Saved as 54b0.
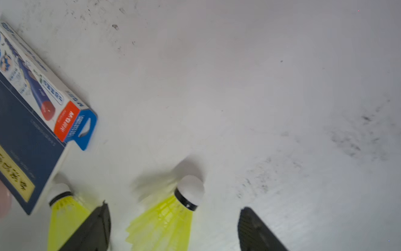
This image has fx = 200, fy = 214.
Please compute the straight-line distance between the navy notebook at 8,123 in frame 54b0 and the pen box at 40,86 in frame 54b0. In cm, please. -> 8.8
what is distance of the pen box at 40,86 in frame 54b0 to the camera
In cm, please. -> 22.2
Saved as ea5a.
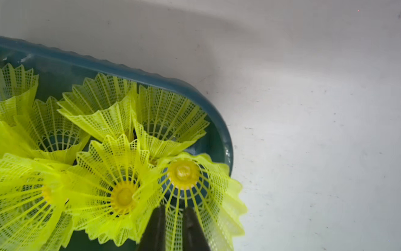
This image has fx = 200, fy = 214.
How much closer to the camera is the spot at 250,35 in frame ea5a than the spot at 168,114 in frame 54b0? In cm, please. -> 4.3
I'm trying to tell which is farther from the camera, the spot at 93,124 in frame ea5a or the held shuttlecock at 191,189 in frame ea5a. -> held shuttlecock at 191,189 in frame ea5a
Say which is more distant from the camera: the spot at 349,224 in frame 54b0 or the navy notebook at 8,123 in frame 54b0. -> navy notebook at 8,123 in frame 54b0
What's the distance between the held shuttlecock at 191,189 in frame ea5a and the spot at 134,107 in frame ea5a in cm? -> 7.5
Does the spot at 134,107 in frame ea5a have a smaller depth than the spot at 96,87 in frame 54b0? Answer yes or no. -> yes
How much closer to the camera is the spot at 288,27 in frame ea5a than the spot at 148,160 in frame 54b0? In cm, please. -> 5.7
